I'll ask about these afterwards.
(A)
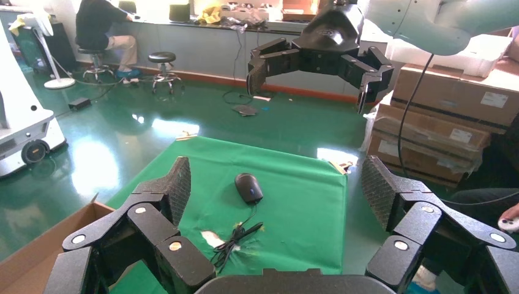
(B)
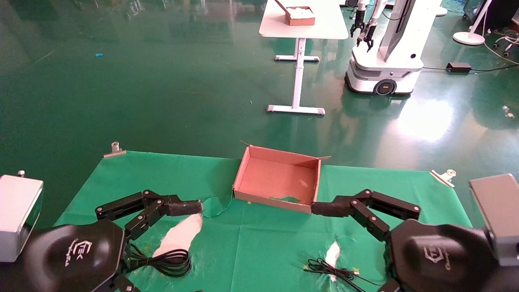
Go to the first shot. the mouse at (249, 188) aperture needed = 6 centimetres.
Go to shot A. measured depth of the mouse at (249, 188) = 72 centimetres.
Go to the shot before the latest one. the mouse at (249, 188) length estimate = 10 centimetres.
